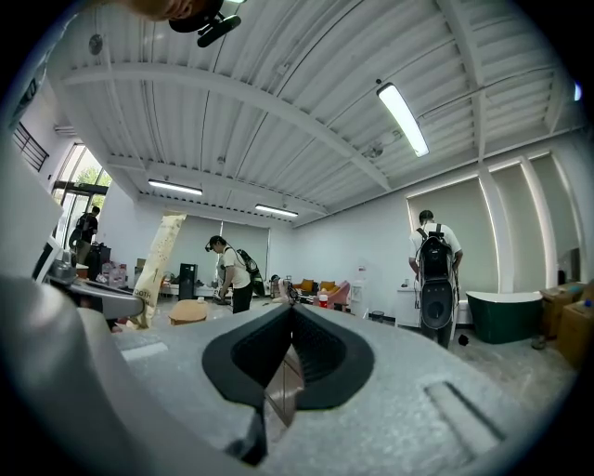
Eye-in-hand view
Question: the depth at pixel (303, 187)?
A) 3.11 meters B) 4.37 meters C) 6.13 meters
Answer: A

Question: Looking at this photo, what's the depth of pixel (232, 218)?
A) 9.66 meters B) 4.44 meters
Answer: B

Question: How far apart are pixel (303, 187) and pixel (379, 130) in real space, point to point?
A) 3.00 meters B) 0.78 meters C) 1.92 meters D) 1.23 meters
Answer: C

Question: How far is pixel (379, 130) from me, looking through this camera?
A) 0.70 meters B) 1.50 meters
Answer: B

